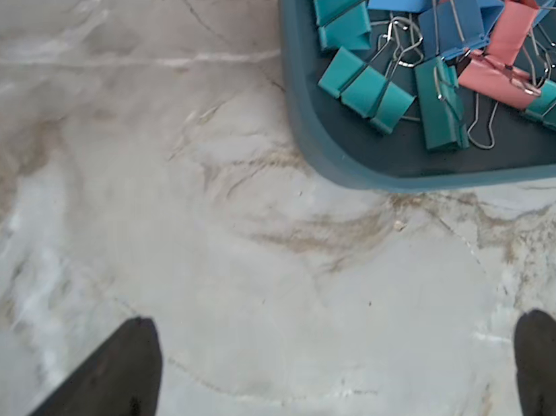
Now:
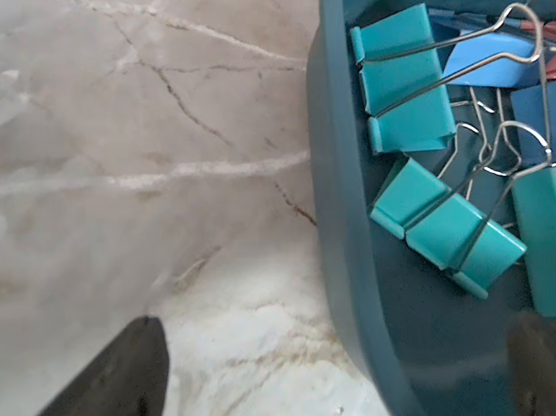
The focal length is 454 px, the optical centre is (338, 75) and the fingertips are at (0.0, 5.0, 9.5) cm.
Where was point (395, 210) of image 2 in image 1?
[334, 80]
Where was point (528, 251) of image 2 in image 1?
[419, 107]
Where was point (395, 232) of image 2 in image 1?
[334, 94]
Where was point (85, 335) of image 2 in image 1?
[149, 141]
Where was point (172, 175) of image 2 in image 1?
[195, 59]
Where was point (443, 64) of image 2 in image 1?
out of view
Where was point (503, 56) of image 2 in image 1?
out of view
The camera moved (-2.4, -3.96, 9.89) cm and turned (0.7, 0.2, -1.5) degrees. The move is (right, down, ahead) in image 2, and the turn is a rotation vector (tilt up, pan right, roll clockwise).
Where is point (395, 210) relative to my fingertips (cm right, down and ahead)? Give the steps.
In image 1: (334, 80)
Lens distortion: small
Corrected for the turn = (334, 80) rotated by (-0.7, -0.2, 1.5) degrees = (332, 85)
Parallax in y = 85 - 210 = -125 px
Pixels from centre = 85 - 75 = 10 px
Depth = (focal length * move down - pixels from centre * move ahead) / parallax = (454 * (-3.96) - 10 * 9.89) / (-125) = (-1797.84 - 98.9) / (-125) = -1896.74 / (-125) = 15.2 cm
Right of the camera ≈ 1.9 cm
Down from the camera ≈ 4.2 cm
Offset = (right, down, depth) - fingertips = (1.9, 4.2, 15.2) - (0.0, 5.0, 9.5) = (1.9, -0.8, 5.7) cm
If I closed now, would that point be between the fingertips? no
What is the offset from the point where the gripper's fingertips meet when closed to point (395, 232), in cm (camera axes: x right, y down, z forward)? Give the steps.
In image 1: (334, 94)
Lens distortion: small
Corrected for the turn = (334, 94) rotated by (-0.7, -0.2, 1.5) degrees = (332, 99)
Parallax in y = 99 - 232 = -133 px
Pixels from centre = 99 - 75 = 24 px
Depth = (focal length * move down - pixels from centre * move ahead) / parallax = (454 * (-3.96) - 24 * 9.89) / (-133) = (-1797.84 - 237.36) / (-133) = -2035.2 / (-133) = 15.3 cm
Right of the camera ≈ 1.9 cm
Down from the camera ≈ 4.9 cm
Offset = (right, down, depth) - fingertips = (1.9, 4.9, 15.3) - (0.0, 5.0, 9.5) = (1.9, -0.1, 5.8) cm
If I closed now, would that point be between the fingertips? no
